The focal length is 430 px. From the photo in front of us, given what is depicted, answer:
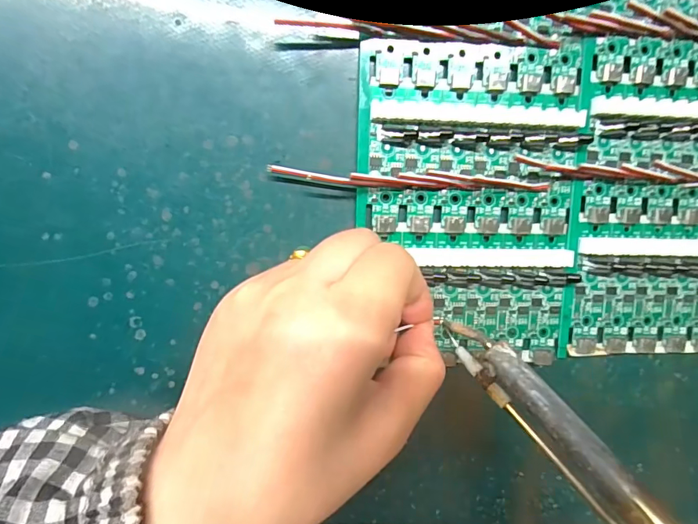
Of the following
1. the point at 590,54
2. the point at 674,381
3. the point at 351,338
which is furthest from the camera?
the point at 674,381

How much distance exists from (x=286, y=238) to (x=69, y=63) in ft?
0.37

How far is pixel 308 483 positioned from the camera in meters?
0.13

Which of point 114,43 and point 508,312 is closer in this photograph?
point 114,43

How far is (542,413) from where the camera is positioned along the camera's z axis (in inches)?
6.24

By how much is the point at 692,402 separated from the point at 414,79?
0.22 m

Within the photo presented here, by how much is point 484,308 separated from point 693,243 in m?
0.11

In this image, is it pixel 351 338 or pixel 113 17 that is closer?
pixel 351 338

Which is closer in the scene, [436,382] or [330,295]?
[330,295]

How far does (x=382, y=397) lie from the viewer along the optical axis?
0.15 m

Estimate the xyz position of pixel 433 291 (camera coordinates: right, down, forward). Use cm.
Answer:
(4.0, 1.4, 20.1)

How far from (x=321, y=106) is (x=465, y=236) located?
0.09m

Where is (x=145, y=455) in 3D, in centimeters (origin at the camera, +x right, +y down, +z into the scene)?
(-6.7, 6.4, 14.1)

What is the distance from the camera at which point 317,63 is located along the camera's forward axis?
185 millimetres

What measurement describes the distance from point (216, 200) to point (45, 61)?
0.09m

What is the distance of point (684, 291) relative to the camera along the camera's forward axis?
0.21 meters

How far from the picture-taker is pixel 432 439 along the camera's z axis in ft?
0.69

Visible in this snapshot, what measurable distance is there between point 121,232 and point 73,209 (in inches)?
0.83

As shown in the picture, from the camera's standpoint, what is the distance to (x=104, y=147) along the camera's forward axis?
17.9 centimetres

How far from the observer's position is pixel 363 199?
192 mm

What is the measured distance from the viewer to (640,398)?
0.22 metres

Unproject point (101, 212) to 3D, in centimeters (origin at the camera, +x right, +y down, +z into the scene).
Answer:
(-10.6, -2.1, 18.3)

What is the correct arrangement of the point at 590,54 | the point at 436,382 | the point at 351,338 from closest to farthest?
1. the point at 351,338
2. the point at 436,382
3. the point at 590,54
